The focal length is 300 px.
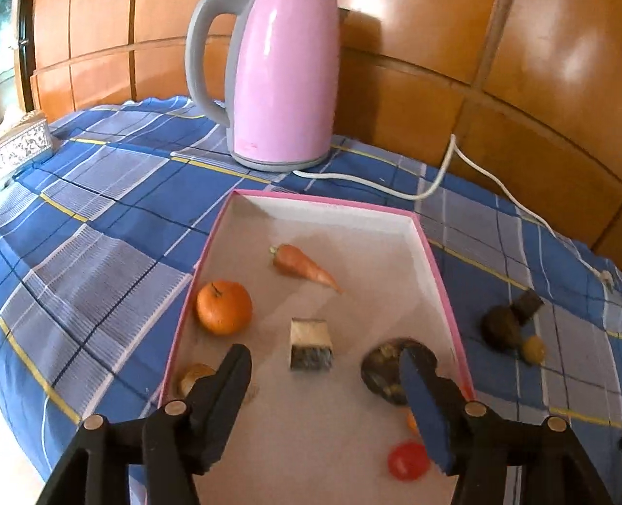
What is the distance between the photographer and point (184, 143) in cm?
41.2

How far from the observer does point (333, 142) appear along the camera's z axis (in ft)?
1.468

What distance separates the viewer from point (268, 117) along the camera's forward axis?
0.319 metres

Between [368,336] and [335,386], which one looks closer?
[335,386]

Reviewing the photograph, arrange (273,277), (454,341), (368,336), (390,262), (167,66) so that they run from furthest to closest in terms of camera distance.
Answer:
(167,66) > (390,262) > (273,277) > (368,336) > (454,341)

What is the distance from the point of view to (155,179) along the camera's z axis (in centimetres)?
33.5

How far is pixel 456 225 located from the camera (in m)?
0.345

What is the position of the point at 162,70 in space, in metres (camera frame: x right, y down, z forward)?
(-0.345, -0.425, 0.531)

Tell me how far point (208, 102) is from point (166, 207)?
0.446ft

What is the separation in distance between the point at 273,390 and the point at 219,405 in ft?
0.346

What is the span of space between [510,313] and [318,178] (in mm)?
266

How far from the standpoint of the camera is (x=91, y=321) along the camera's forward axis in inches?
7.21

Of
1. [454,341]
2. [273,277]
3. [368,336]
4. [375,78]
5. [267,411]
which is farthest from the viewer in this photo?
[375,78]

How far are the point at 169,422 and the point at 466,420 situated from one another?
8.1 centimetres

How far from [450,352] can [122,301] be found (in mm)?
254

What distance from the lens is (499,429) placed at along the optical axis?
5.8cm

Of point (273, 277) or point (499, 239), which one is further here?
point (499, 239)

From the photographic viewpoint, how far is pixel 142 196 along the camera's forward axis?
0.308 meters

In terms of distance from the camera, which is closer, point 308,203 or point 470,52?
point 308,203

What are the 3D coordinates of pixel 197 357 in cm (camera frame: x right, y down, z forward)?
(-7.6, 6.9, 17.9)

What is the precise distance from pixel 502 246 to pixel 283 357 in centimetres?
32.2

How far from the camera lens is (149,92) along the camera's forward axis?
1.901 feet

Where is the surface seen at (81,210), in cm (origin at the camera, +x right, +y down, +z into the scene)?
(-28.3, -5.7, 28.3)
